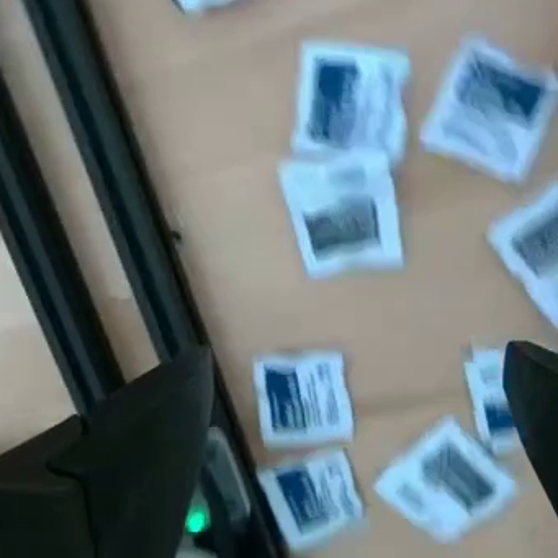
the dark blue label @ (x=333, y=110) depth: 23.0 cm
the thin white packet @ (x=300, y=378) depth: 26.3 cm
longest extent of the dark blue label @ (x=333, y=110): 3.4 cm
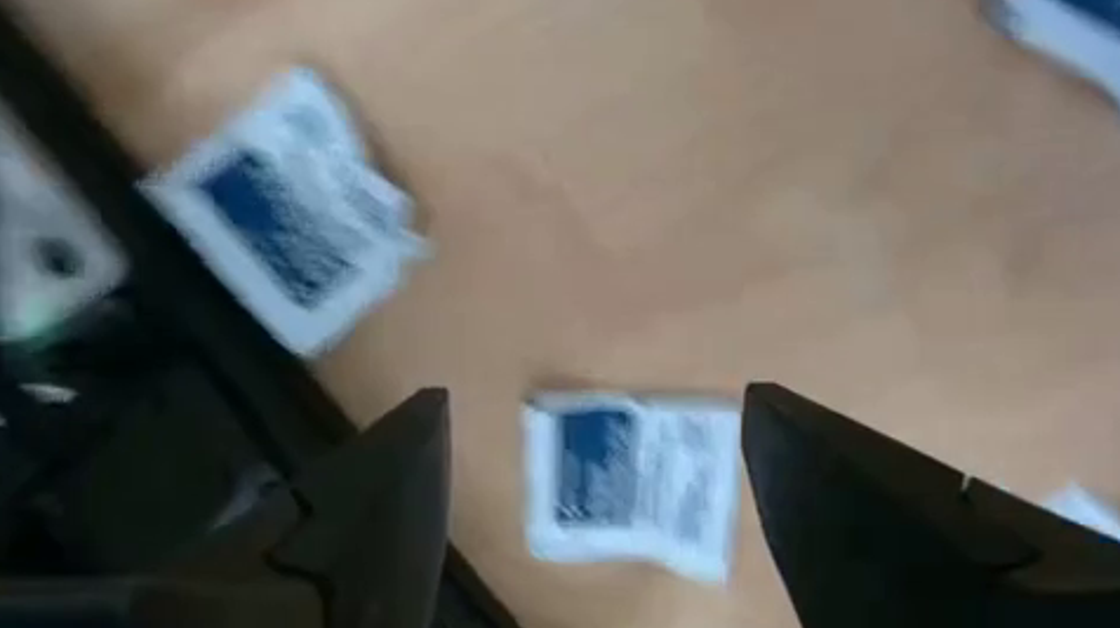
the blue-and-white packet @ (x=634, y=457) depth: 17.6 cm
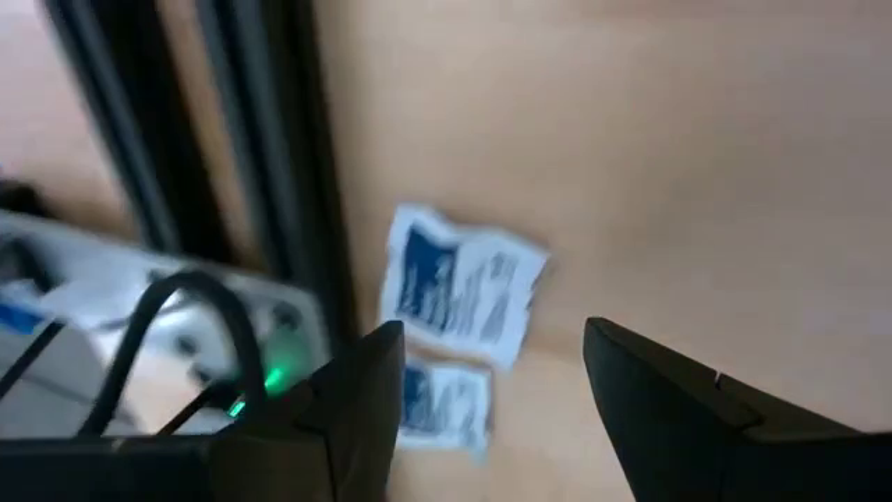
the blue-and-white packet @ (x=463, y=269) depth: 13.2 cm
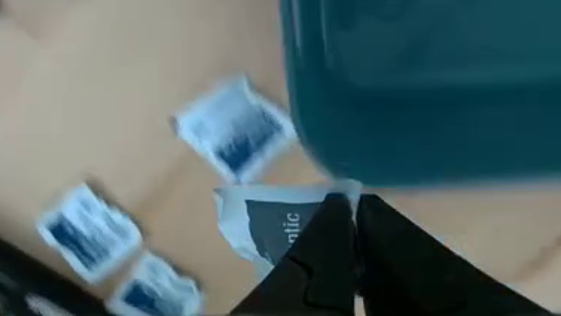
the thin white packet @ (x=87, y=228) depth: 26.7 cm
